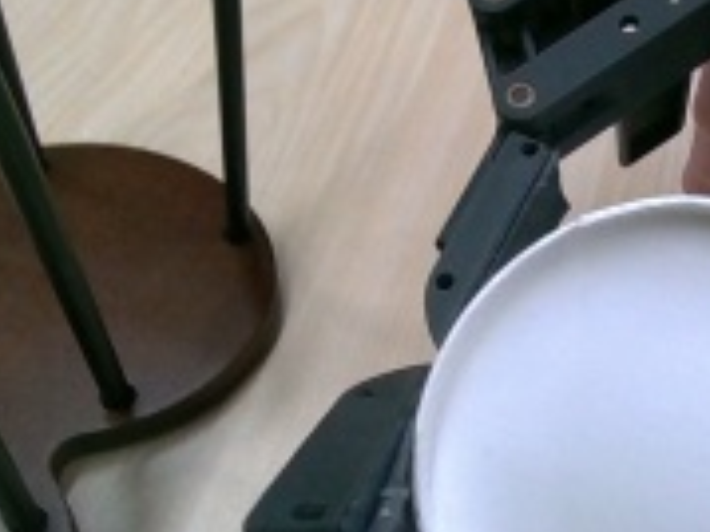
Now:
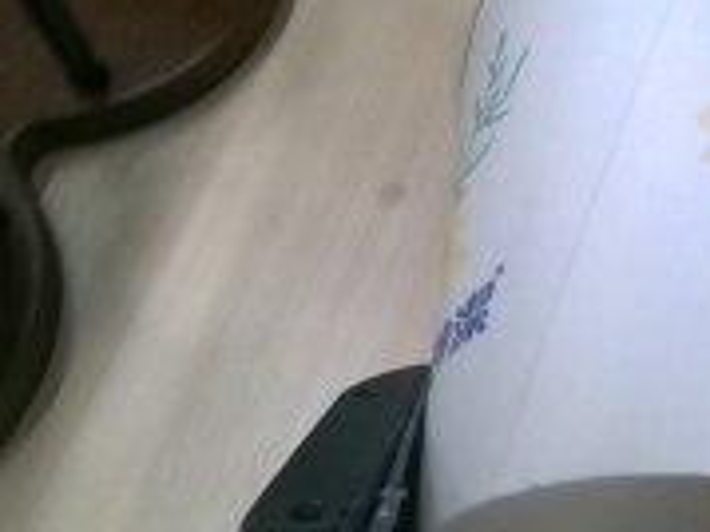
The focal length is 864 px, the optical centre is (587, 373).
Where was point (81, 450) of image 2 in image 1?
out of view
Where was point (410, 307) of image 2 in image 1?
out of view
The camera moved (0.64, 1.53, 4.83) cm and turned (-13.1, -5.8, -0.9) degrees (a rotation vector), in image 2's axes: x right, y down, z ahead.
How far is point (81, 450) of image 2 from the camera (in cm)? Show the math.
Match in image 1: out of view, so can't triangulate
Depth by eye ≈ 16.1 cm
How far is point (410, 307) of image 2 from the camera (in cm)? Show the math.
Match in image 1: out of view, so can't triangulate
Depth by eye ≈ 18.3 cm
